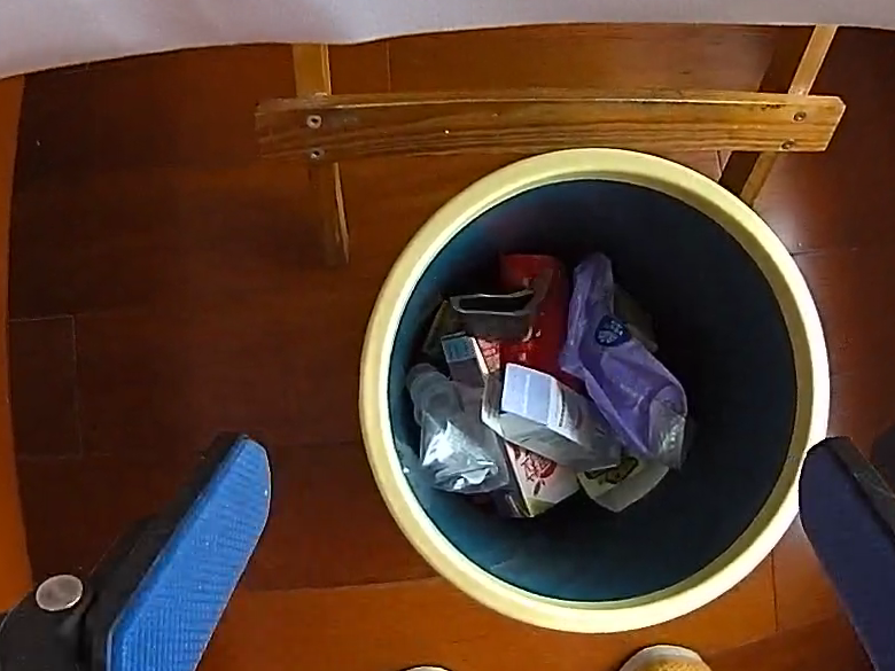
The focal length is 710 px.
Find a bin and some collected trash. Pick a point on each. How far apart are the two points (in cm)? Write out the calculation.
Bin: pixel (717, 281), depth ≈ 48.1 cm
Collected trash: pixel (545, 395), depth ≈ 52.8 cm
Offset in the image plane ≈ 14.8 cm
Depth offset = 52.8 - 48.1 = 4.7 cm
Total distance = sqrt(offset in the image plane^2 + depth offset^2) = sqrt(14.8^2 + 4.7^2) = 15.5 cm
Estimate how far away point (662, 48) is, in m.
0.79
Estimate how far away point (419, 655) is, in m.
0.61
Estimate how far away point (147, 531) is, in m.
0.08
